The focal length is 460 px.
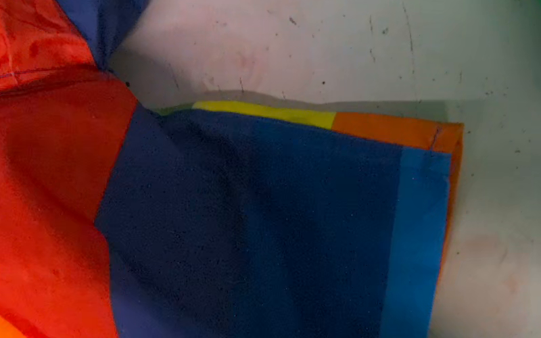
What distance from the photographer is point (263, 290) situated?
0.204 metres

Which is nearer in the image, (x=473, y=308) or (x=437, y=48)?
(x=473, y=308)

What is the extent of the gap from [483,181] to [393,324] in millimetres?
71

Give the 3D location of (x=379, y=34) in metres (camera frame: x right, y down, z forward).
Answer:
(0.049, -0.056, 0.236)

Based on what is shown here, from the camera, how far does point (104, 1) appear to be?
23.1cm

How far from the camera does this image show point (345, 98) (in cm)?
23.3

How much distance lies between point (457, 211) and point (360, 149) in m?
0.050

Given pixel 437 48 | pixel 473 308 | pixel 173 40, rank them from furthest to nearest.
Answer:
pixel 173 40
pixel 437 48
pixel 473 308

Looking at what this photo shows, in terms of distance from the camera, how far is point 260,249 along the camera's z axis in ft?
0.688

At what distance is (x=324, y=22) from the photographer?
9.50 inches

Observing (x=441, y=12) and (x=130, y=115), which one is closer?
(x=130, y=115)

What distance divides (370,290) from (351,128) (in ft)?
0.232

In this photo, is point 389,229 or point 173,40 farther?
point 173,40

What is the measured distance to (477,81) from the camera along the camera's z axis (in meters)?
0.224

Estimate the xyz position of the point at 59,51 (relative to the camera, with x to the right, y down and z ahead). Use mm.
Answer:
(-104, -52, 224)

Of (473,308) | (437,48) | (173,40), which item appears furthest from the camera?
(173,40)

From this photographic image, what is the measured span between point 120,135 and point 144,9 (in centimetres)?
8.6

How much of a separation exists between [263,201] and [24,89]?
0.125 m

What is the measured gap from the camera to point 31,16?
0.222 metres

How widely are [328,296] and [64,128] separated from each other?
13.6 cm

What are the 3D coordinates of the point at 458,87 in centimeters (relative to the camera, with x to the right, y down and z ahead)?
(8.2, -3.1, 22.5)

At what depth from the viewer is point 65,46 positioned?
0.224m

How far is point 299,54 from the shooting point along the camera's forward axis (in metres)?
0.241
